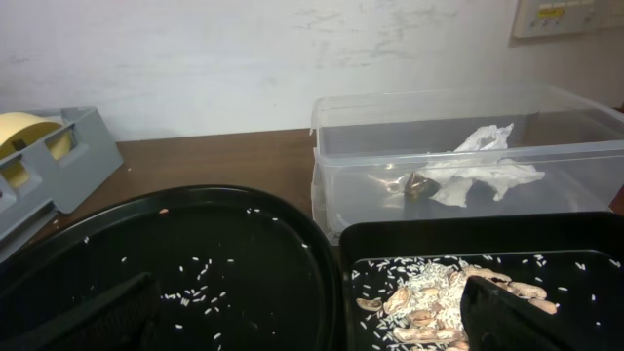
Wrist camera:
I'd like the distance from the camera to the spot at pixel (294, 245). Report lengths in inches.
The camera is 13.5 inches from the spot at pixel (294, 245).
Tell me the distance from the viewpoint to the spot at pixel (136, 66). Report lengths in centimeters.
It's roughly 56.7 centimeters from the lens.
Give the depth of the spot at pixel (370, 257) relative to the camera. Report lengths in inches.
The camera is 12.5 inches from the spot at pixel (370, 257).
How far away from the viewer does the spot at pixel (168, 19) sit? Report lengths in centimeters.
The spot at pixel (168, 19) sits about 52.6 centimeters away.
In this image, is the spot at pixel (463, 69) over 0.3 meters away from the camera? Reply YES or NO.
YES
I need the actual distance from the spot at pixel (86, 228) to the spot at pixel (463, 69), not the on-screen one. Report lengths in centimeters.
About 63.2 centimeters, straight-line.
